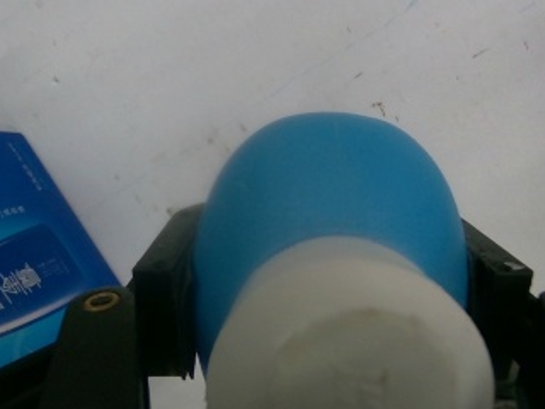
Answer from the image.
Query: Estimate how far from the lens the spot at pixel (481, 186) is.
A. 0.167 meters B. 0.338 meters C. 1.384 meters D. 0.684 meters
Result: B
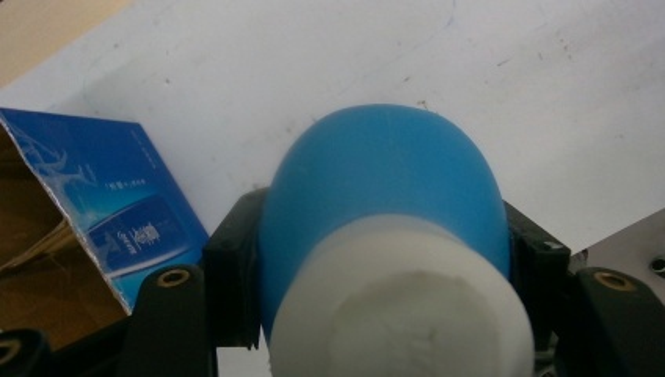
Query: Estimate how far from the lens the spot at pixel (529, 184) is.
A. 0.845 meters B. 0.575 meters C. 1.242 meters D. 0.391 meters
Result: D
